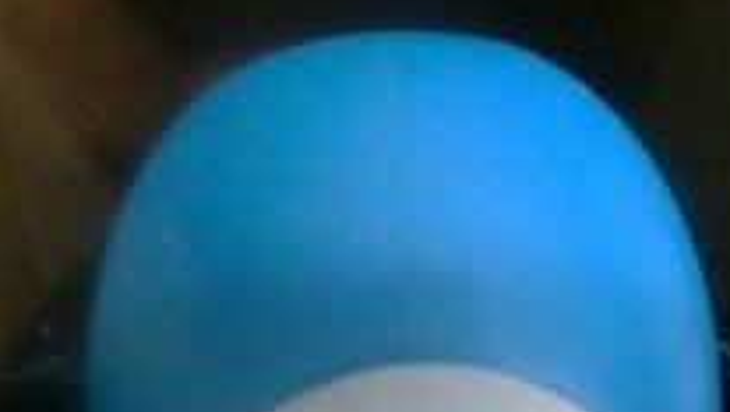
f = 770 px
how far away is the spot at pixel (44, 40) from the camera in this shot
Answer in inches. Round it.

Roughly 4 inches

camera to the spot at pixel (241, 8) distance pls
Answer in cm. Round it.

Roughly 22 centimetres

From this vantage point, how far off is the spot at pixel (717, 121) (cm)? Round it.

Roughly 11 centimetres

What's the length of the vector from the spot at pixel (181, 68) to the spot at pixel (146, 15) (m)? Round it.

Roughly 0.03 metres

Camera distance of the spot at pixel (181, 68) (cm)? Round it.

Roughly 21 centimetres

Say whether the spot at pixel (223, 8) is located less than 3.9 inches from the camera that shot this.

No

